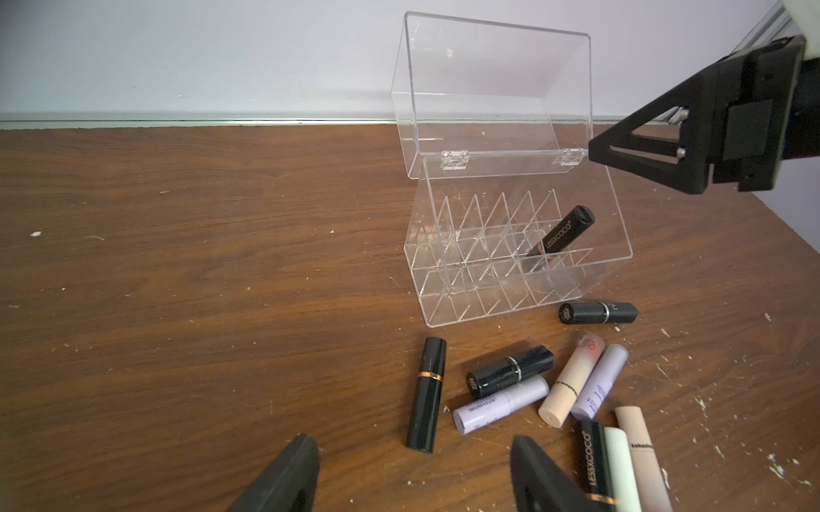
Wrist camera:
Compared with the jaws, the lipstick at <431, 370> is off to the right.
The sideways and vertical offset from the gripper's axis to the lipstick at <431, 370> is 1.6 cm right and 7.3 cm down.
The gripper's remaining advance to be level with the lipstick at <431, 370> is 10.7 cm.
